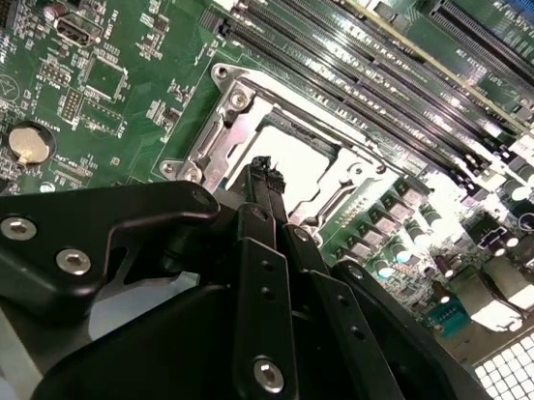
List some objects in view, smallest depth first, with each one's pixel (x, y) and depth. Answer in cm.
- cylindrical capacitor: [52, 12]; 15.0 cm
- black expansion slot: [316, 52]; 16.3 cm
- cylindrical capacitor: [512, 187]; 19.4 cm
- cylindrical capacitor: [509, 240]; 20.4 cm
- cylindrical capacitor: [432, 218]; 20.5 cm
- cylindrical capacitor: [420, 239]; 21.0 cm
- cylindrical capacitor: [400, 252]; 21.6 cm
- cylindrical capacitor: [441, 262]; 22.2 cm
- cylindrical capacitor: [381, 267]; 22.4 cm
- cylindrical capacitor: [440, 292]; 23.2 cm

